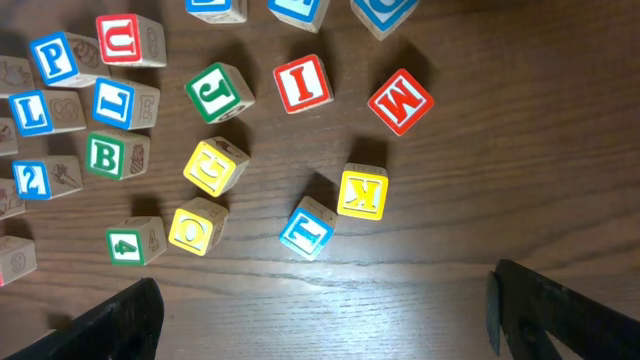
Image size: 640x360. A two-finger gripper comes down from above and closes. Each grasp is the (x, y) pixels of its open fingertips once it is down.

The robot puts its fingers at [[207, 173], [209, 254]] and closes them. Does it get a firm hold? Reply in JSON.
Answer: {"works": false, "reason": "blocked"}

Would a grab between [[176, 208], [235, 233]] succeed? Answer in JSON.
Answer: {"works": true}

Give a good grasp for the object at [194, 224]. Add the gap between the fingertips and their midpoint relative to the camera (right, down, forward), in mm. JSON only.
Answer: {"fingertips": [[164, 205], [247, 238]], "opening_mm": 73, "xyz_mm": [-89, 35, 260]}

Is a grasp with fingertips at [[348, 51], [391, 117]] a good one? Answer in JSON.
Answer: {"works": false, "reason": "finger_hits_object"}

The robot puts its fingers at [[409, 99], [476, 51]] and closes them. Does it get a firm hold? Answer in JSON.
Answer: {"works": false, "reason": "finger_hits_object"}

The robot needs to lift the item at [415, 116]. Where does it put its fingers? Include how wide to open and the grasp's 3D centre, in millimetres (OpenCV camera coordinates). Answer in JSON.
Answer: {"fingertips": [[370, 75], [423, 130]], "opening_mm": 52, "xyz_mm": [54, -51, 219]}

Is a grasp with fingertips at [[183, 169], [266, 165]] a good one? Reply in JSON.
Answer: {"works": true}

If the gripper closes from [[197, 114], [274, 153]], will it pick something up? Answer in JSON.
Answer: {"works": false, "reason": "slips"}

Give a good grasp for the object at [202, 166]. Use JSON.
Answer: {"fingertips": [[195, 143], [252, 183]]}

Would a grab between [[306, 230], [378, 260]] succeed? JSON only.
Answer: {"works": false, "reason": "finger_hits_object"}

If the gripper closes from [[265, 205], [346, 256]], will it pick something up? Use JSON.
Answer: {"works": true}

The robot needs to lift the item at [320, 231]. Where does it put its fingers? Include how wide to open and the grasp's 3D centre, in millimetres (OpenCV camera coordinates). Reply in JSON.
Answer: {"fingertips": [[282, 204], [340, 241]], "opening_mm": 53, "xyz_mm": [-4, 34, 247]}

